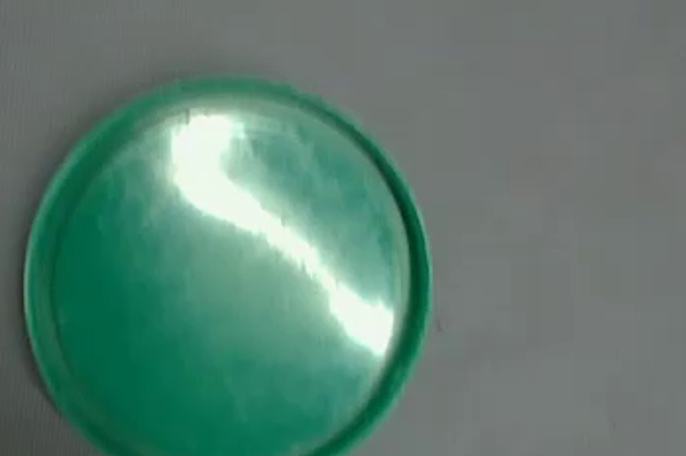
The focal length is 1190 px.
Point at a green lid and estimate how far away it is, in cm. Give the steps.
Position in the image: (227, 268)
Endpoints: (26, 284), (429, 284)
Apparent size = 429 - 26 = 403 px
Real size ≈ 8.7 cm
Distance from the camera = focal length × real size / apparent size = 1190 × 8.7 / 403 = 25.7 cm
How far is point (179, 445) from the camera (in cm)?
26.3
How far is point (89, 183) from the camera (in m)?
0.25
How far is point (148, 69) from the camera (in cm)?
24.8
